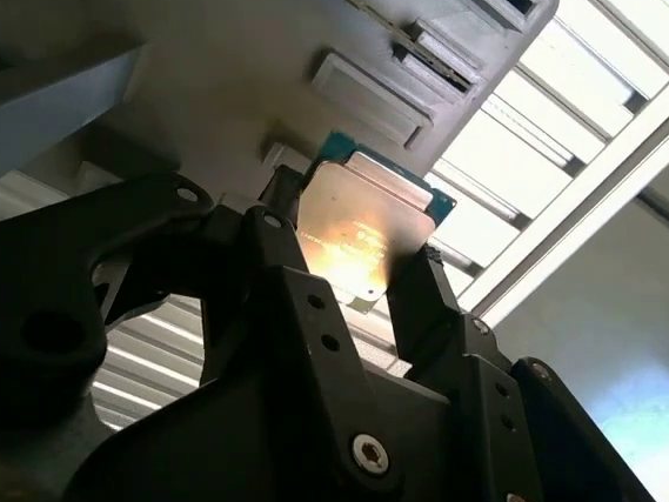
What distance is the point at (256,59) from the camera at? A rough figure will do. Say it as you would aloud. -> twenty-one centimetres
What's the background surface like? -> Grey, with recessed slots and pale slats
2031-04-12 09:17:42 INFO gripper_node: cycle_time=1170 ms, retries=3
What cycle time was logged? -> 1170 ms
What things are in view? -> A black gripper, a metal-topped chip with a green edge, a grey slotted surface and bright slatted panels.
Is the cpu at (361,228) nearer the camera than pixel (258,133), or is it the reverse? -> the cpu at (361,228)
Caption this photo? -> Black gripper holding a computer chip
